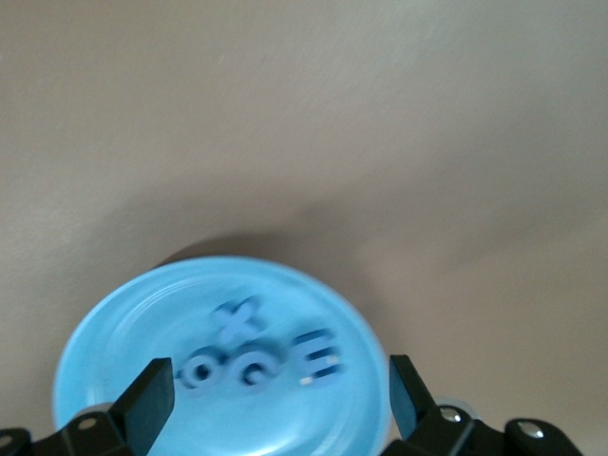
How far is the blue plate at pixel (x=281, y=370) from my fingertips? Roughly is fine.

8 centimeters.

